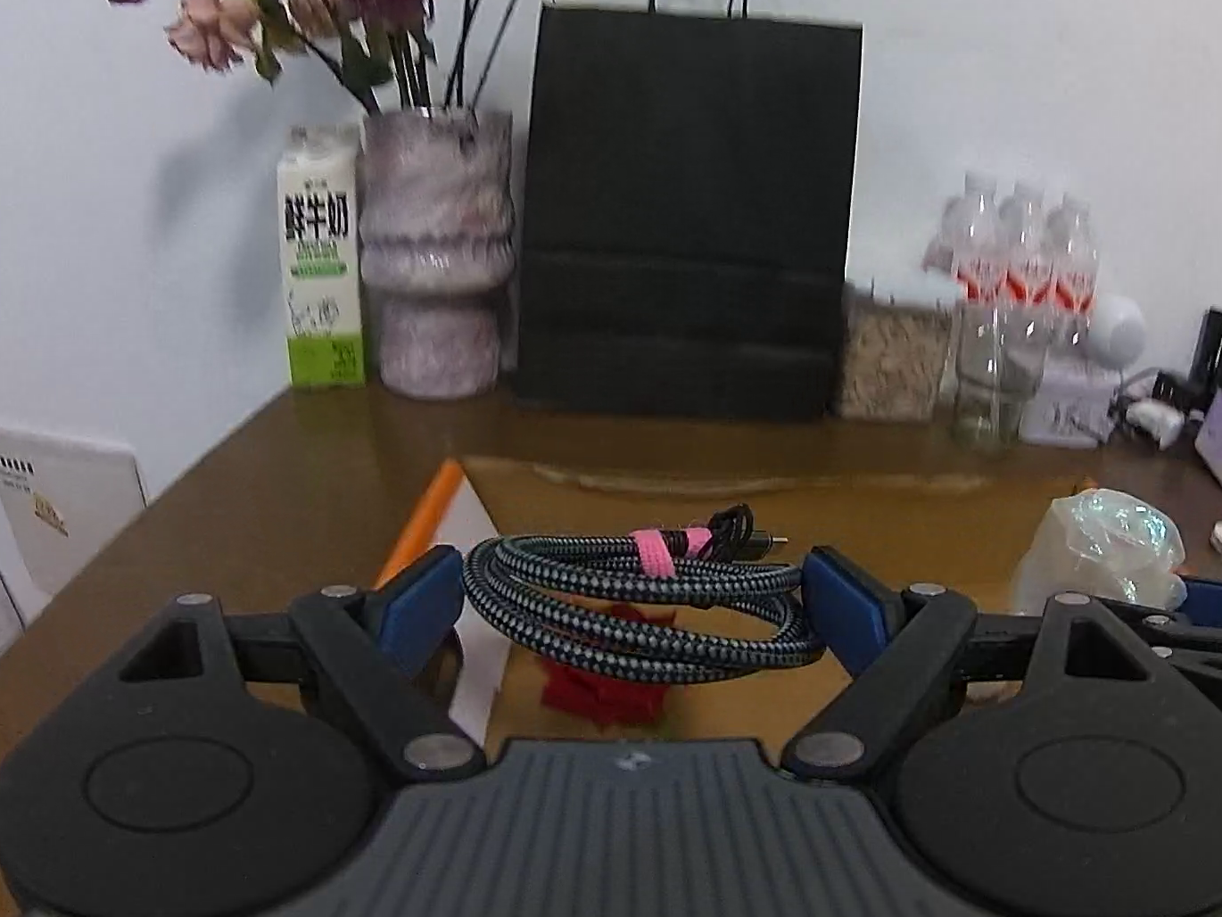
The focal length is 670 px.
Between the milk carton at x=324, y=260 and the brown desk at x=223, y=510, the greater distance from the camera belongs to the milk carton.
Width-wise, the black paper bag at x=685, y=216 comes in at 0.253 m.
